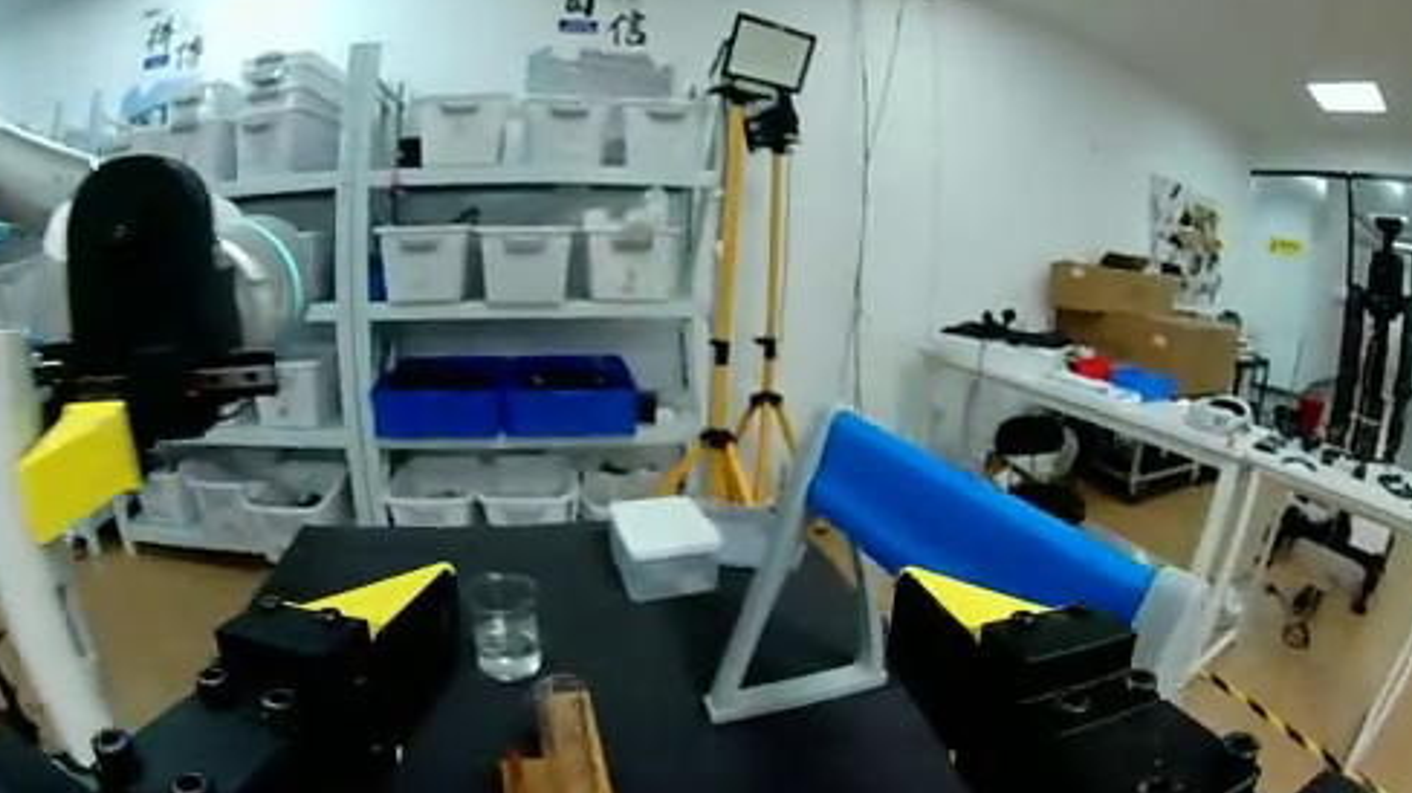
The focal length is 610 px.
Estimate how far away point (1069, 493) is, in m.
1.817
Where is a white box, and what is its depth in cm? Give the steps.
Location: (525, 256)
Opposite edges: (484, 264), (568, 264)
Span in pixels = 568 - 484 = 84 px
Actual span: about 25.0 cm
Depth = focal length * actual span / span in pixels = 610 * 25.0 / 84 = 181.5 cm
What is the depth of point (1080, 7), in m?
2.375
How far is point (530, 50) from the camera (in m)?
2.170
